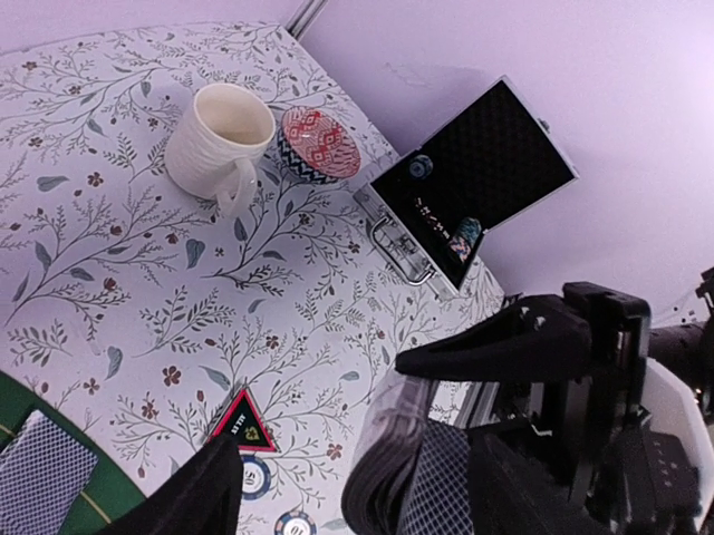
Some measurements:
ok so the red-patterned dish at <320, 143> and the cream mug at <218, 139>, which one is further away from the camera in this shot

the red-patterned dish

Say which is nearer to the lens: the surface at <355, 332> or the surface at <559, 165>.

the surface at <355, 332>

Say the depth of the surface at <355, 129>.

61.4 cm

What is the depth value of the surface at <334, 307>?

41.8 cm

